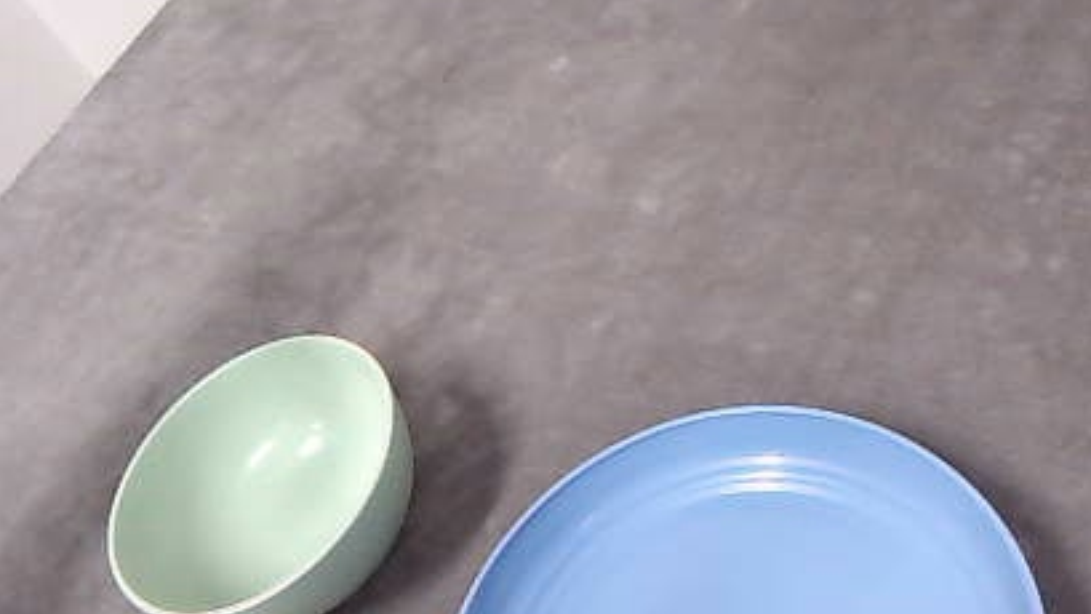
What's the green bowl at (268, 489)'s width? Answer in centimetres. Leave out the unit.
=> 13.5
